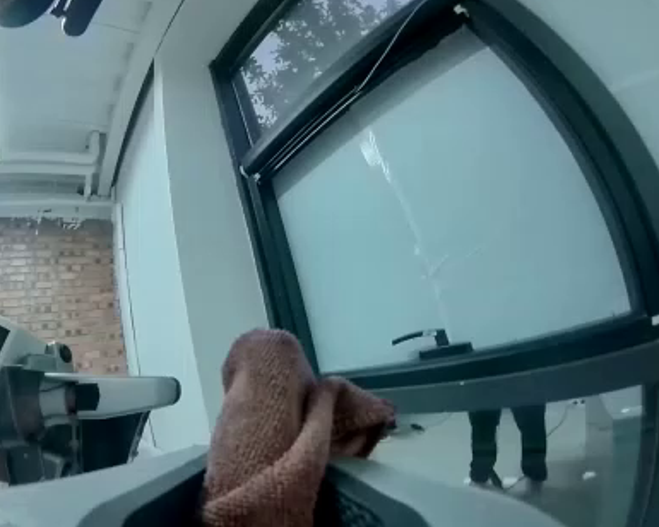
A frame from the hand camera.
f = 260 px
<question>Is the spot at pixel [106, 290] or is the spot at pixel [257, 420] the farther one from the camera?</question>
<answer>the spot at pixel [106, 290]</answer>
<question>The spot at pixel [110, 243] from the spot at pixel [221, 459], distance in metres? No need to be exact.</question>
<answer>2.35 m</answer>
<question>Has the spot at pixel [423, 286] got more than 1.4 m of space between it and the camera? (yes/no)</question>
<answer>no</answer>
